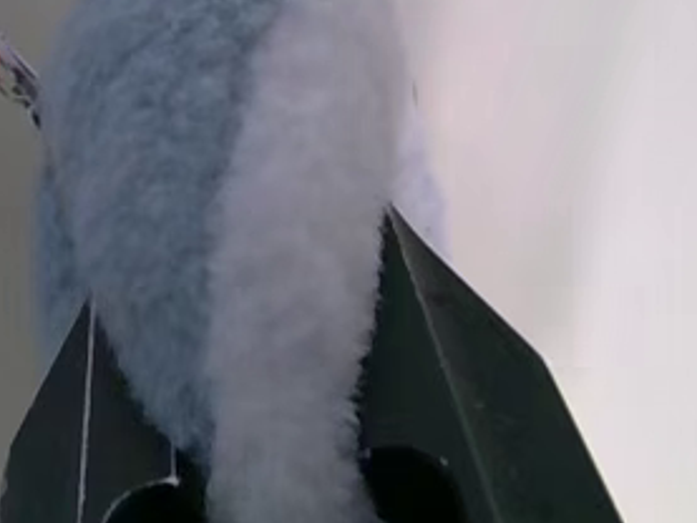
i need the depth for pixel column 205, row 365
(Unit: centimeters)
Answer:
6.5
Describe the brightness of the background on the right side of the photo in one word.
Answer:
Bright
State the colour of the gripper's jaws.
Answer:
The gripper's jaws are black.
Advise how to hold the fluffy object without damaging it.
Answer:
Grip it gently but firmly, since it looks soft and the pointed jaw tips could snag its fibres.
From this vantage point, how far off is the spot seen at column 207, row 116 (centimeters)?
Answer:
6.9
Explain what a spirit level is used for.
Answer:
A spirit level is used to check whether a surface is perfectly horizontal or vertical.
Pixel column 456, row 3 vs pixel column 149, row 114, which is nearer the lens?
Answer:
pixel column 149, row 114
